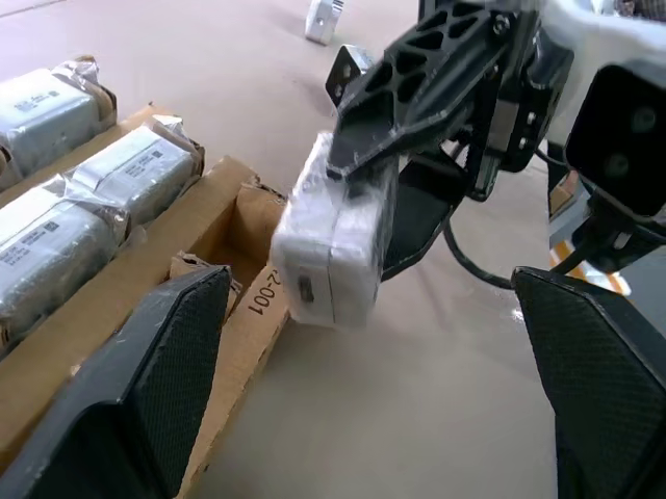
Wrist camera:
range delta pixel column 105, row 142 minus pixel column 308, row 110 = -5.1 inches
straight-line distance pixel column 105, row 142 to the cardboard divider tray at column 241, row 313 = 3.7 inches
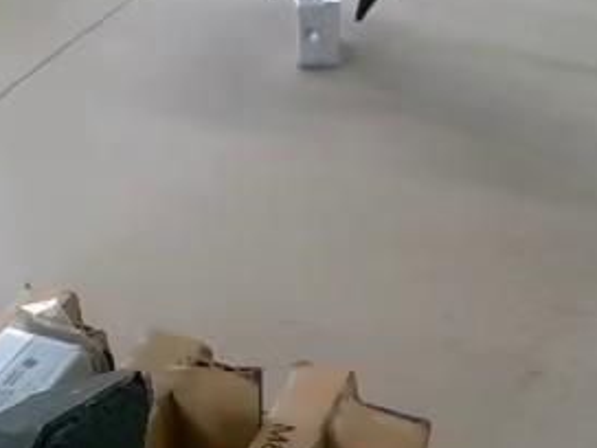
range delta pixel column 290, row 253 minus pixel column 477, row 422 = 2.7 inches
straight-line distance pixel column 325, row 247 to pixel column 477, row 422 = 3.9 inches
